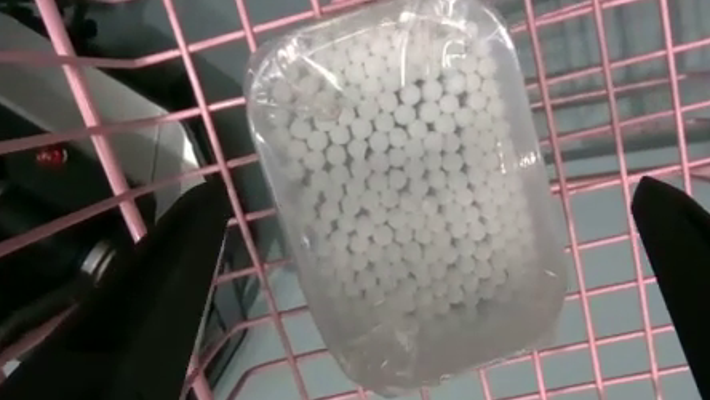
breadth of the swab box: 6.3 cm
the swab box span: 9.0 cm
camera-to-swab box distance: 12.3 cm
